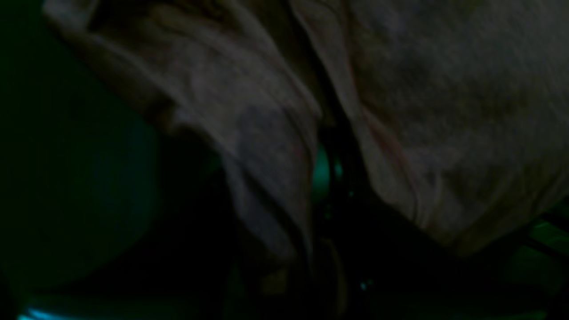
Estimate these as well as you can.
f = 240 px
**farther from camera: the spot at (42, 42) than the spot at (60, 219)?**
no

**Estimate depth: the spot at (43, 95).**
It's about 11.7 cm away.

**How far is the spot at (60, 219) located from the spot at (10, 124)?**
Estimated: 5.8 cm.

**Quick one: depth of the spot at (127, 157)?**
12.8 cm.

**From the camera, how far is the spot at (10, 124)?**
Looks like 12.1 cm.

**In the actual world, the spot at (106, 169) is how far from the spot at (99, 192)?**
1.6 cm or so.

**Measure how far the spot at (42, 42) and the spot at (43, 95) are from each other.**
Somewhere around 2.5 cm.

